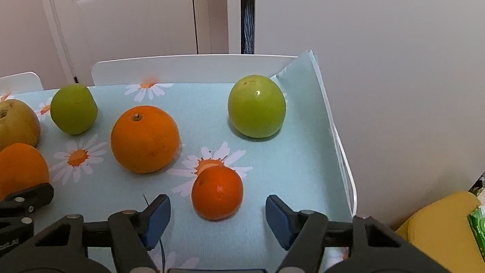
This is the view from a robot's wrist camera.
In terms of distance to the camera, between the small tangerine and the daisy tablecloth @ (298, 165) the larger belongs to the daisy tablecloth.
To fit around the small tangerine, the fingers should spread 3.4 cm.
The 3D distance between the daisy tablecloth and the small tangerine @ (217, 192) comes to 8.1 cm.
